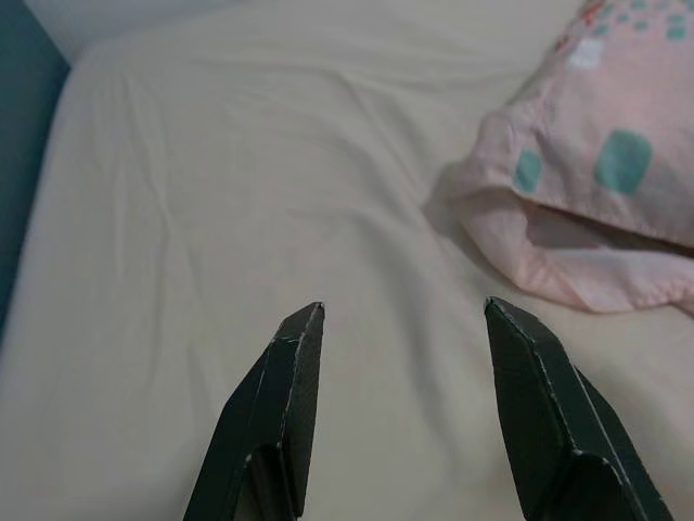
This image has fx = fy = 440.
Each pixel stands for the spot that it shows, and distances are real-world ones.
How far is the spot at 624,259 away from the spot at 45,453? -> 43.8 cm
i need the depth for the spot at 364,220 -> 41.7 cm
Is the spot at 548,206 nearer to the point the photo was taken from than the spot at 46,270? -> Yes
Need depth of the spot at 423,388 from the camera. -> 31.0 cm
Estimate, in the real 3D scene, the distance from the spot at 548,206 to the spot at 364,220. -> 15.7 cm
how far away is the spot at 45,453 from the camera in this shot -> 30.7 cm
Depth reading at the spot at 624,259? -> 33.4 cm
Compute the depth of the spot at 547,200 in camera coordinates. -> 33.8 cm
